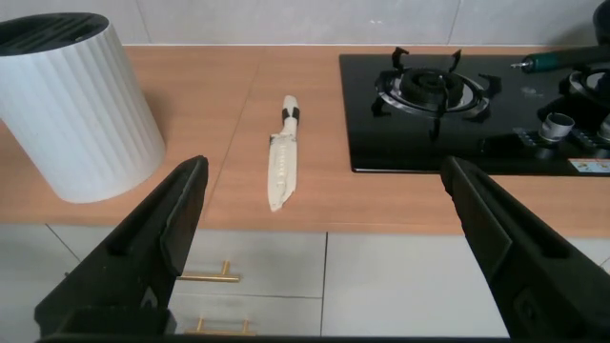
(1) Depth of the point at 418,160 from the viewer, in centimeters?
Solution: 45.6 cm
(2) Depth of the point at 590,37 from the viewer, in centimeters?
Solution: 78.9 cm
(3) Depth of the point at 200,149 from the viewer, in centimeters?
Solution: 48.4 cm
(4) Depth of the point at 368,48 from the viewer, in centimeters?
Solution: 77.8 cm
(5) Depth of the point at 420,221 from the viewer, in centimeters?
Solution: 38.7 cm
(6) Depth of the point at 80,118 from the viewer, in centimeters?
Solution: 33.8 cm
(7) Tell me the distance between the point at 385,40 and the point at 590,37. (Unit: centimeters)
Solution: 51.7 cm
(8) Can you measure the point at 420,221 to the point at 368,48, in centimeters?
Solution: 53.8 cm
